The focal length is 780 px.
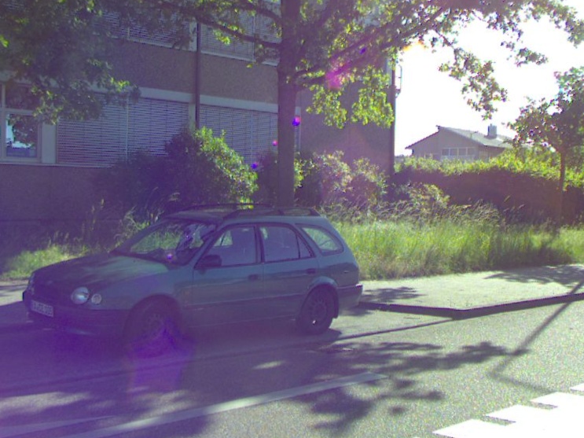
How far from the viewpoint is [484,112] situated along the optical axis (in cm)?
1961

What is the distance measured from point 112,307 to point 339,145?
77.5ft

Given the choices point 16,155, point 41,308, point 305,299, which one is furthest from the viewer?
point 16,155

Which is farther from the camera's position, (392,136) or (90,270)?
(392,136)

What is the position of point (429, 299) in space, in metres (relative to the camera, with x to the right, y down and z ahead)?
(1.98, 1.14, 11.76)

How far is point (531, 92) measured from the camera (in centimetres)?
2543

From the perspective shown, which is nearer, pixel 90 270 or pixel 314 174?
pixel 90 270

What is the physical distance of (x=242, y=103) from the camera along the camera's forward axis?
87.3 feet

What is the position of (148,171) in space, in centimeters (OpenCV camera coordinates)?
(-343, -109, 1825)

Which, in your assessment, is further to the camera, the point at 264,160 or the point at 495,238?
the point at 264,160

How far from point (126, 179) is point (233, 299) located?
40.2ft

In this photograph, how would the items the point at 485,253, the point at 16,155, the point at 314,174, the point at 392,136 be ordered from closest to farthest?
the point at 485,253
the point at 16,155
the point at 314,174
the point at 392,136

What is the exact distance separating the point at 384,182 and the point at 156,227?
752 inches

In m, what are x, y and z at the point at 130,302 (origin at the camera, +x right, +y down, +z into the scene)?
(-1.57, 0.77, 7.44)

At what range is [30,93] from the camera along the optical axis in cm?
1016

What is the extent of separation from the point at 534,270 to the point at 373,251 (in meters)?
3.53

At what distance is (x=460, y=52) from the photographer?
61.8ft

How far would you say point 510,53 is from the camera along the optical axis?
55.1 feet

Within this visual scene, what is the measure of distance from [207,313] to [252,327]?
138 cm

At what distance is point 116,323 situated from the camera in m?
7.37

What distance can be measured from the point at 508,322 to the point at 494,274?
511cm

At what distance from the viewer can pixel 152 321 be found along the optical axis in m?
7.62

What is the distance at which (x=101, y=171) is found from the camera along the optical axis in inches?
801
